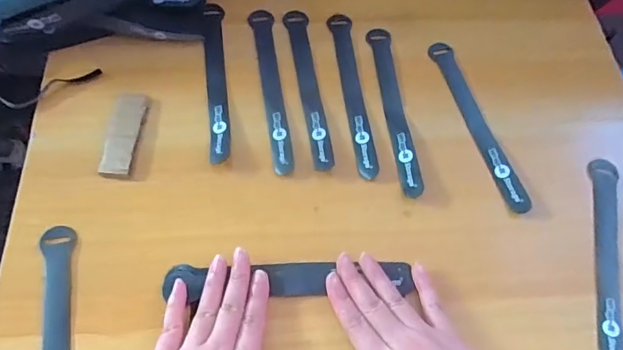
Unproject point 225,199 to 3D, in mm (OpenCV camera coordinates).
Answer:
(-77, 22, 396)

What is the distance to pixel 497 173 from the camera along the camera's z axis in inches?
16.41

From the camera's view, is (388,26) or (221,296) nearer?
(221,296)

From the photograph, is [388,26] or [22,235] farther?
[388,26]

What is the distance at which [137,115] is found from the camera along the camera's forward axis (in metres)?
0.427

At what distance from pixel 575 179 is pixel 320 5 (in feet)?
1.093

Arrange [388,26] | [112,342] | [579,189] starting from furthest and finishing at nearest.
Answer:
[388,26] → [579,189] → [112,342]

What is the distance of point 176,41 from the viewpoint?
47.2cm

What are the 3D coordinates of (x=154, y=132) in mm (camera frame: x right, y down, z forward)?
(-149, -41, 420)

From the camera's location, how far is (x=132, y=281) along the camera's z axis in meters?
0.356

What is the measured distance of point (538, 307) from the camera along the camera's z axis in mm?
357

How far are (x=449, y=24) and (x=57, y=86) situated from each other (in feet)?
1.409

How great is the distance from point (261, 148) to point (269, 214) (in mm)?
66

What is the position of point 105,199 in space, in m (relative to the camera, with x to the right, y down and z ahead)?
(-0.179, 0.021, 0.385)

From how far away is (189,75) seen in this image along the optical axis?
17.96 inches

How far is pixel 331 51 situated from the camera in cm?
48.5

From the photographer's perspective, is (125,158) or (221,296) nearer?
(221,296)

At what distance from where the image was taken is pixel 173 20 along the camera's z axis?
1.576ft

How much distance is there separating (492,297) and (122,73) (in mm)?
407

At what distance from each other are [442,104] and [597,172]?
0.161 metres

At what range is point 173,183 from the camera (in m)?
0.398

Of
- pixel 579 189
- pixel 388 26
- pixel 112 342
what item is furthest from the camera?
pixel 388 26

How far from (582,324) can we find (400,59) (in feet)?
0.994
